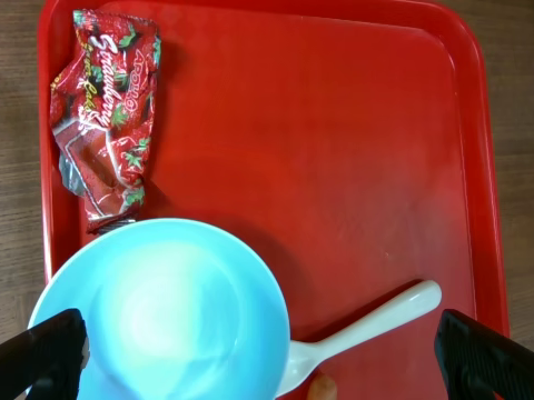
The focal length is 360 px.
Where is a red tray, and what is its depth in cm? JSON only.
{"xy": [322, 133], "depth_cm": 24.8}
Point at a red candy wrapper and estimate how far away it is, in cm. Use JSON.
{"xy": [104, 85], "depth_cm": 19.9}
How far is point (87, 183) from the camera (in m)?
0.19
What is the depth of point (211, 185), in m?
0.23
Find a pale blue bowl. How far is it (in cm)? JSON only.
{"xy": [170, 287], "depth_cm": 21.2}
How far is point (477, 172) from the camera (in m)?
0.28
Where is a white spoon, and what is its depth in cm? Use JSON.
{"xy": [415, 301], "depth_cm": 24.7}
